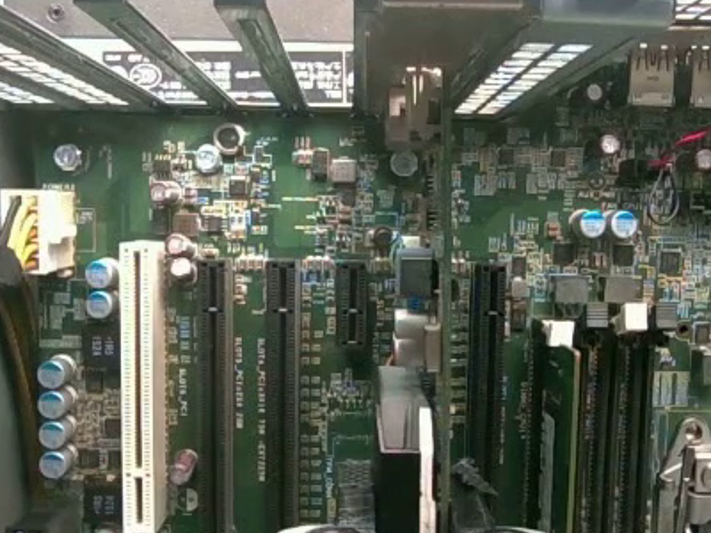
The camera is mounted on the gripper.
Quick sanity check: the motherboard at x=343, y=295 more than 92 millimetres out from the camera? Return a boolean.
true

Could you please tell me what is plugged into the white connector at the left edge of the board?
Yellow and black wires

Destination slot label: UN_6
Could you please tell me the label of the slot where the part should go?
The part should go to the slot labelled UN_6.

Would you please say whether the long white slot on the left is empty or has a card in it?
Empty

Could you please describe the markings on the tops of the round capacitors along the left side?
Their silvery tops are marked with blue patches.

